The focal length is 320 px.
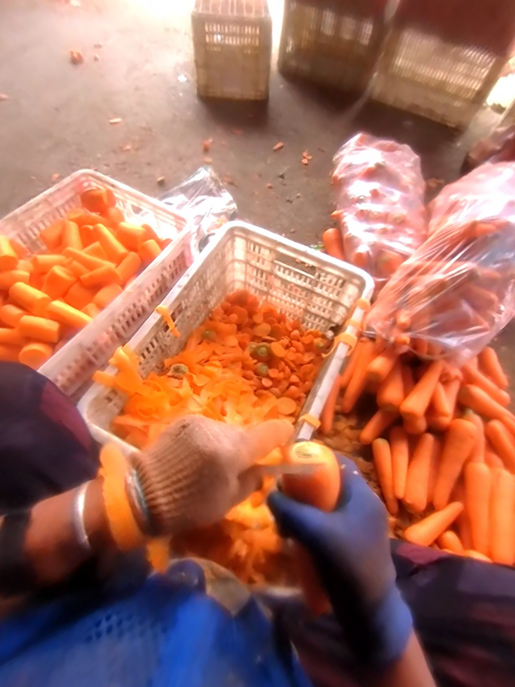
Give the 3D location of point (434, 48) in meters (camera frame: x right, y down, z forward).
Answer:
(0.724, -1.208, 1.302)

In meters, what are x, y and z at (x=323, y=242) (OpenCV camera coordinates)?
(0.218, -0.334, 1.049)

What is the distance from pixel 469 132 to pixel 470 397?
1.48 meters

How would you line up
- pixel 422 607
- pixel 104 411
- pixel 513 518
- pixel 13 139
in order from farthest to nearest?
1. pixel 13 139
2. pixel 513 518
3. pixel 104 411
4. pixel 422 607

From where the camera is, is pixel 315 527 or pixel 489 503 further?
pixel 489 503

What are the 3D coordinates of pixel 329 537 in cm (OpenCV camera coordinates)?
(6.0, 16.1, 26.4)

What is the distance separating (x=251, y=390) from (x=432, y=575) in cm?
45.3

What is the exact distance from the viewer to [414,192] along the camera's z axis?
95.7 cm

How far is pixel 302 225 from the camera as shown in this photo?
3.608ft

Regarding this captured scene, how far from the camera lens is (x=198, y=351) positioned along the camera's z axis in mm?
732

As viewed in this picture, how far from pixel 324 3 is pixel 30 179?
172.3 cm

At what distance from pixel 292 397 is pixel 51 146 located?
4.501ft

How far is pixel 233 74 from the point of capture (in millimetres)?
1408

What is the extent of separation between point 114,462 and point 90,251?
0.59 meters

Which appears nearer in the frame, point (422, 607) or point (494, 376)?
point (422, 607)

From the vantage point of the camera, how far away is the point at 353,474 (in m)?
0.30

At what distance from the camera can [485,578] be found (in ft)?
1.25

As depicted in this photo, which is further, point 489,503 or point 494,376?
point 494,376

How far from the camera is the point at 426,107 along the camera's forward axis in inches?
57.71

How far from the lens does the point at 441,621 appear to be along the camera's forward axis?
1.145 feet

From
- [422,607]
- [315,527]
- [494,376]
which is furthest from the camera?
[494,376]

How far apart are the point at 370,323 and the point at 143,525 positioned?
71.2 cm

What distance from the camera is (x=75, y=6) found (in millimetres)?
1834
